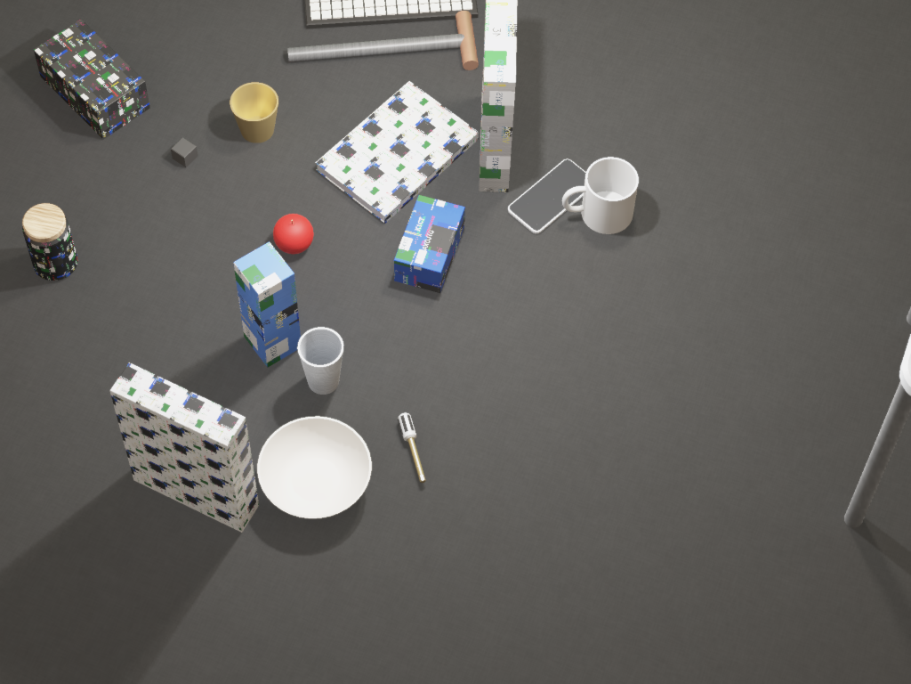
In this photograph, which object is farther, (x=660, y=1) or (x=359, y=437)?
(x=660, y=1)

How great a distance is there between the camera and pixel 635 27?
3607 mm

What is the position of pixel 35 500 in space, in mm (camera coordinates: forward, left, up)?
(3128, 639, -241)

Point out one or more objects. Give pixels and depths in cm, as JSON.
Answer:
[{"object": "cup", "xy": [321, 359], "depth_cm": 322.9}, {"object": "screwdriver", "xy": [409, 437], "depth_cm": 317.3}]

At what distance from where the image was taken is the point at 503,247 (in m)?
3.372

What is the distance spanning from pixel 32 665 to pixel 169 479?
335 millimetres

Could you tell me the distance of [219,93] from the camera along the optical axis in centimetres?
352.0

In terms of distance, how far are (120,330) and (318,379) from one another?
34.7cm

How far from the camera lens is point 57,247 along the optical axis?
3244 mm

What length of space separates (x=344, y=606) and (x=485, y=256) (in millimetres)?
654

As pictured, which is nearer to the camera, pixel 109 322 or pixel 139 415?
pixel 139 415

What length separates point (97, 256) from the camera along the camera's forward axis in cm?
335.0

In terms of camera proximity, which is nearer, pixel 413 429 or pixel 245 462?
pixel 245 462

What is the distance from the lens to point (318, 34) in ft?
11.771

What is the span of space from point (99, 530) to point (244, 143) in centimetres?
73.9

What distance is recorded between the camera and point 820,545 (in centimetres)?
311.1

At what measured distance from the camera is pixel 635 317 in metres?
3.308

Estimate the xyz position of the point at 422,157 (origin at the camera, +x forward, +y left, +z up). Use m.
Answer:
(3.433, 0.056, 0.308)
